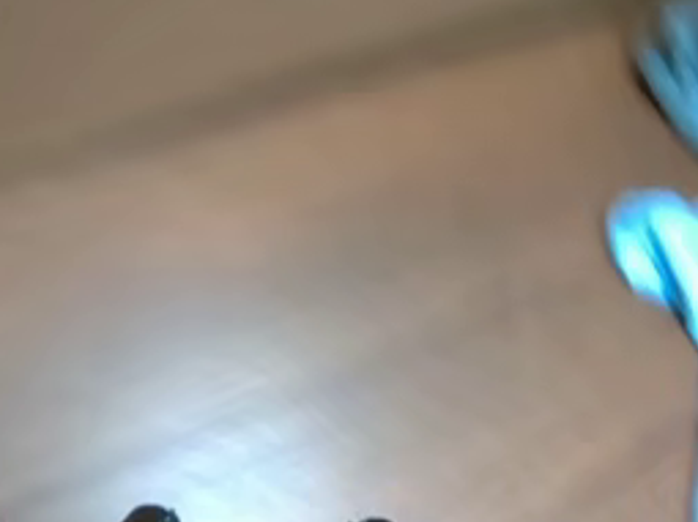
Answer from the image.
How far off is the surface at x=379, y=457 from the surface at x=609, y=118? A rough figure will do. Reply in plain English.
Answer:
roughly 271 millimeters
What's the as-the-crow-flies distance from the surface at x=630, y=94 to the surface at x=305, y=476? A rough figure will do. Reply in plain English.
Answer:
I get 332 millimeters.
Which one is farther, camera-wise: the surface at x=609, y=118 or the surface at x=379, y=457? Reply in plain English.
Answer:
Looks like the surface at x=609, y=118.
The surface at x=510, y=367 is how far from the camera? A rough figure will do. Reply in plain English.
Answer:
Roughly 494 millimeters.
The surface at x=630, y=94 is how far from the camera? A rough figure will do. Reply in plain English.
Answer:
I'd say 591 millimeters.
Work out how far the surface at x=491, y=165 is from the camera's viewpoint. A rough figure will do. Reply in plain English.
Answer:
Looks like 540 millimeters.
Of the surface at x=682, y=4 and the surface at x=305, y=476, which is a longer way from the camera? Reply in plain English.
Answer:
Looks like the surface at x=682, y=4.
